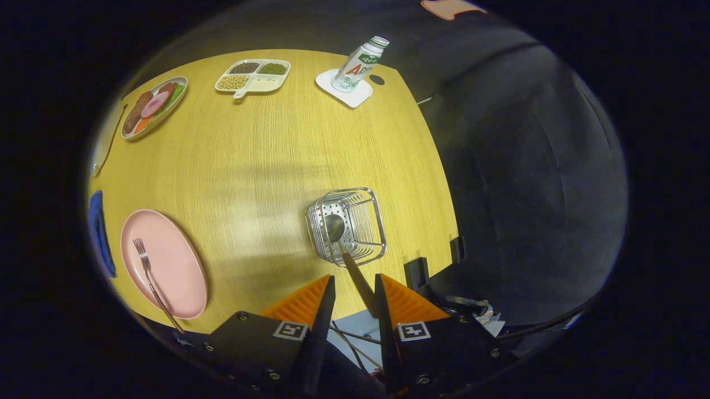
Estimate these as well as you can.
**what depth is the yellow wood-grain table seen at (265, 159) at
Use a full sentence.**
From where the picture was taken, the yellow wood-grain table seen at (265, 159) is about 30 centimetres away.

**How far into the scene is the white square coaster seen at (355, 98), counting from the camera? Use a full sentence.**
The white square coaster seen at (355, 98) sits 41 centimetres from the camera.

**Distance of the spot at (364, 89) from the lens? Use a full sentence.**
The scene depth at the spot at (364, 89) is 43 centimetres.

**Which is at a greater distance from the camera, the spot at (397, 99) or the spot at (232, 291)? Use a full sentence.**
Checking the spot at (397, 99) against the spot at (232, 291), the farther from the camera turns out to be the spot at (397, 99).

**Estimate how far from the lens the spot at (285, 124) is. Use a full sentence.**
The depth of the spot at (285, 124) is 33 centimetres.

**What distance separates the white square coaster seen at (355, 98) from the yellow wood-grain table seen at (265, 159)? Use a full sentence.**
As the crow flies, the white square coaster seen at (355, 98) to the yellow wood-grain table seen at (265, 159) is 29 centimetres.

